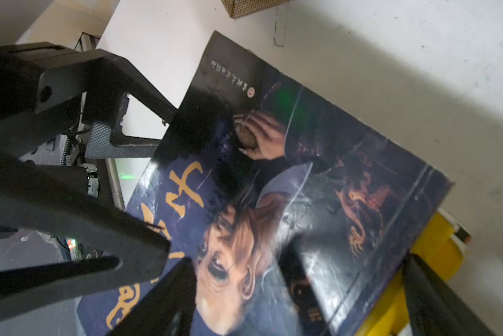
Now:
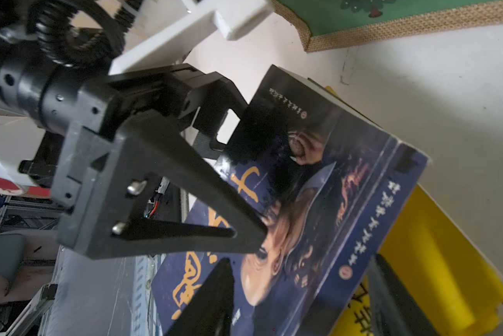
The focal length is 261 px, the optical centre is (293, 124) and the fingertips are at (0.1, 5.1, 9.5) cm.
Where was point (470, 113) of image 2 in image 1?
[410, 55]
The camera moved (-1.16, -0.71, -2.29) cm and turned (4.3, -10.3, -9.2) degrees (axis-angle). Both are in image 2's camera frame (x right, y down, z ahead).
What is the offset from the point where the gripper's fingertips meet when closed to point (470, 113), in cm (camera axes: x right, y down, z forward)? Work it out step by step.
In image 1: (410, 55)
Lens distortion: small, but non-square pixels can throw off triangulation
Depth by eye ~ 16.4 cm
Right of the camera = (x - centre x) * depth / focal length = (470 - 293) * 16.4 / 261 = 11.1 cm
Down from the camera = (y - centre y) * depth / focal length = (113 - 124) * 16.4 / 261 = -0.7 cm
Offset = (right, down, depth) - fingertips = (11.1, -0.7, 16.4) - (0.1, 5.1, 9.5) = (11.0, -5.8, 6.9) cm
Is that point where the fingertips would close? no
